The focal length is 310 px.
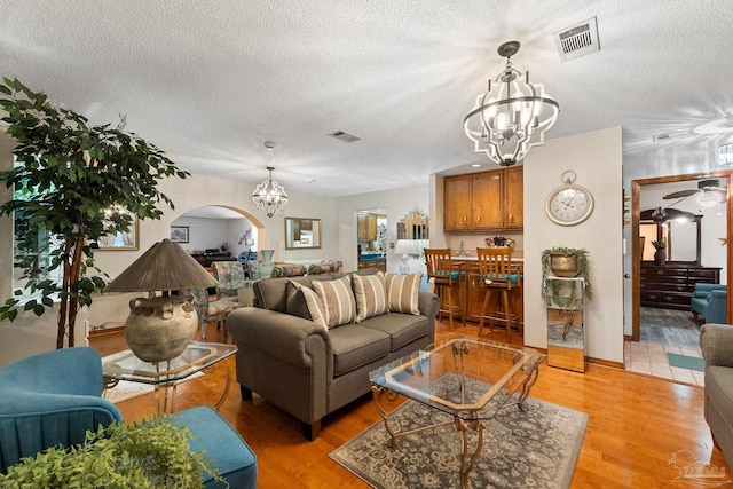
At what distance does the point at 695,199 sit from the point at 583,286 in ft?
14.4

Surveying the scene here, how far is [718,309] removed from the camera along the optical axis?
3.76m

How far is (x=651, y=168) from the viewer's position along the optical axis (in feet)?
12.1

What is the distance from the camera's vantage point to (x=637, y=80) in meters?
2.15

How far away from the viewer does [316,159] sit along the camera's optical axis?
168 inches

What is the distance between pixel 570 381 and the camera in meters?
2.76

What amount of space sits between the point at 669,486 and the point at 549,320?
1723 mm

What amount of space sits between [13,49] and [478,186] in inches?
192

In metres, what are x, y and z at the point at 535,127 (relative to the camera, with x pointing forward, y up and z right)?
(1.69, 0.64, 0.93)

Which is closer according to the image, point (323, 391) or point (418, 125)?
point (323, 391)

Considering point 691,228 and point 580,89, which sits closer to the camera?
point 580,89

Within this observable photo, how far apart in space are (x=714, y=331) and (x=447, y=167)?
11.1ft

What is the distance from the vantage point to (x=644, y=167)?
3.74 metres

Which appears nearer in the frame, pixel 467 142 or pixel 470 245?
pixel 467 142

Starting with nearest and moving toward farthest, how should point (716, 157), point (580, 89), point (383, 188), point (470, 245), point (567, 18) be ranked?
point (567, 18)
point (580, 89)
point (716, 157)
point (470, 245)
point (383, 188)

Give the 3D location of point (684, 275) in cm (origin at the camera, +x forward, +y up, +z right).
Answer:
(527, -53, 545)

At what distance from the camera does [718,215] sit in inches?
205

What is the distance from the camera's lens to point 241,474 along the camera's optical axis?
3.51 feet

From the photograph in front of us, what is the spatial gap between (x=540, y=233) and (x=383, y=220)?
566 centimetres

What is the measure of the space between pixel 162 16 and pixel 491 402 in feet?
8.65

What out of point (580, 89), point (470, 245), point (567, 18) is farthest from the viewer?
point (470, 245)

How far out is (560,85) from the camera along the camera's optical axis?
2.24m

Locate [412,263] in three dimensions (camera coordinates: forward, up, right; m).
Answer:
(6.38, -0.40, 0.96)
